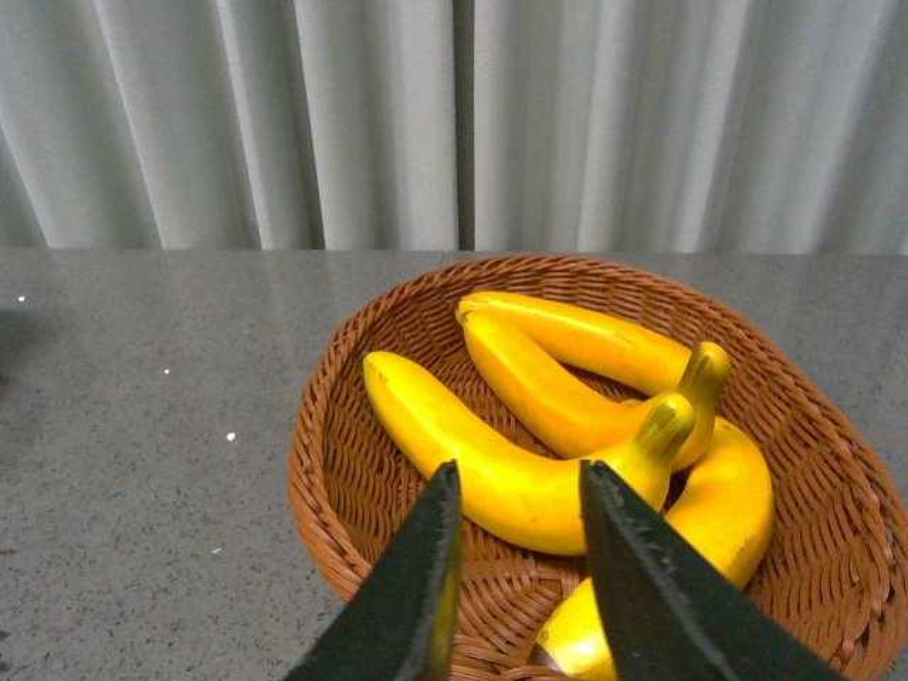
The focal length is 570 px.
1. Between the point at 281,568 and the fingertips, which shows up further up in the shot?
the fingertips
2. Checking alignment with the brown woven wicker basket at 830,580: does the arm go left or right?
right
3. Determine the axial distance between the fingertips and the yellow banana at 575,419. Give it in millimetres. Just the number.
177
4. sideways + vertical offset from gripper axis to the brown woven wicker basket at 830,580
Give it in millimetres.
138 right, 118 down
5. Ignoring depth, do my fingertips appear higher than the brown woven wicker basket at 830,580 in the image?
yes
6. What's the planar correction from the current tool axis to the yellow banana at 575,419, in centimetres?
5.9 right, 12.2 down
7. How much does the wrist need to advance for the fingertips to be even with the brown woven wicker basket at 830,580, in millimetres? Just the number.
67
